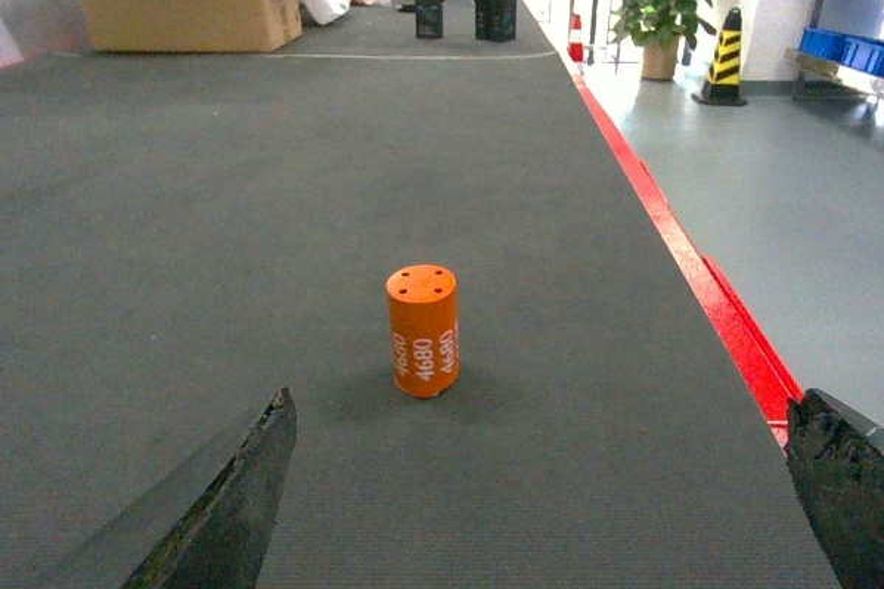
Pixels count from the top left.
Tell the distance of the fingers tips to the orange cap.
28.2 cm

